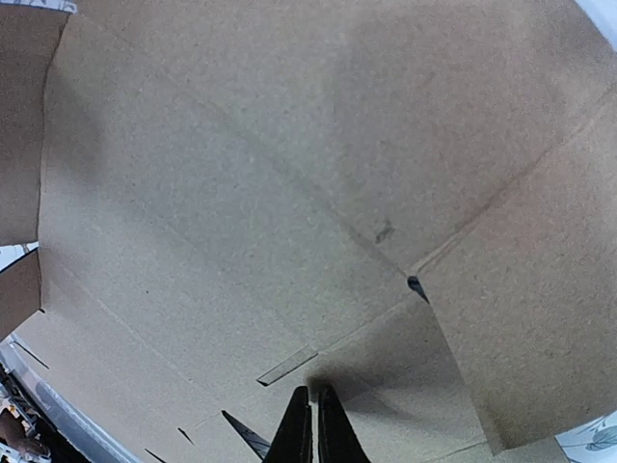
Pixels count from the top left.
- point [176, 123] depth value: 6.5 centimetres.
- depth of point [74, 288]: 11.0 centimetres.
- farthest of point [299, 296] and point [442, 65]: Point [299, 296].
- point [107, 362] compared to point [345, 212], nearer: Point [345, 212].
